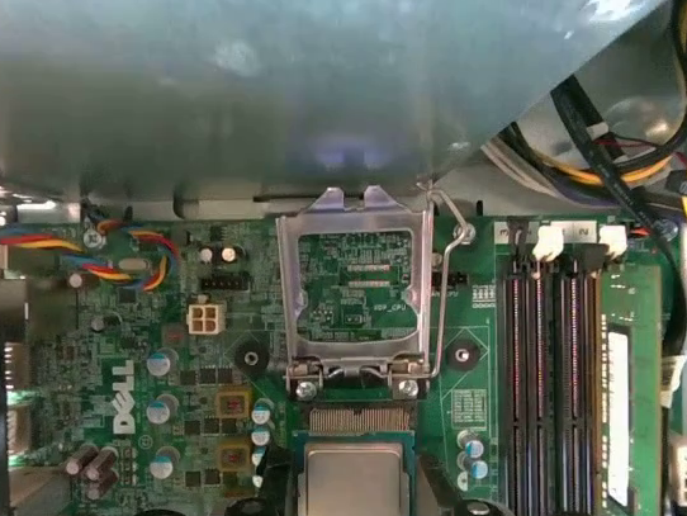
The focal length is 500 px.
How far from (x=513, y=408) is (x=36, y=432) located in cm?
17.1

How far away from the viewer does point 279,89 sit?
0.08m

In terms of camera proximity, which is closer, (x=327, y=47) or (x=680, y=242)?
(x=327, y=47)

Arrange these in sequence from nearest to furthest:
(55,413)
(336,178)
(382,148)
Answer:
1. (382,148)
2. (336,178)
3. (55,413)

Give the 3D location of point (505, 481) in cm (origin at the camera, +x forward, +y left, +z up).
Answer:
(17.7, -5.7, -7.9)

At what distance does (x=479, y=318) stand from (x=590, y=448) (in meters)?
0.06

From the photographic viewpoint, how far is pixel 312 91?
0.254ft

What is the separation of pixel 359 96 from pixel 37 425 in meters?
0.17

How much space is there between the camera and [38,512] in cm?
15.4

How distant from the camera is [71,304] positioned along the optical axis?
0.570 feet

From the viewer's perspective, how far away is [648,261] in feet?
0.61

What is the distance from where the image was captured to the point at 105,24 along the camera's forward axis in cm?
5.5

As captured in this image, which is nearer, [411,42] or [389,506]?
[411,42]

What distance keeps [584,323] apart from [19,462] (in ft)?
0.68

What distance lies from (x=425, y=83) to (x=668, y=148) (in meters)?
0.14

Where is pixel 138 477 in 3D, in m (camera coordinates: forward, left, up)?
(0.176, 0.074, -0.079)

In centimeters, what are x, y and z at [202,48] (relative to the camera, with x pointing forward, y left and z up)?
(6.1, 1.7, 2.6)

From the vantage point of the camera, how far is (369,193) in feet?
0.50

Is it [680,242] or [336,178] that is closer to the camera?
[336,178]

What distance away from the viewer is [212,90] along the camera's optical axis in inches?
2.98

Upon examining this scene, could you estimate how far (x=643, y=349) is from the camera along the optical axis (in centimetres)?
15.1

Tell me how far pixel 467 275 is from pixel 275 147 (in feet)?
0.32

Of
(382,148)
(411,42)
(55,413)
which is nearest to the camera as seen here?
(411,42)
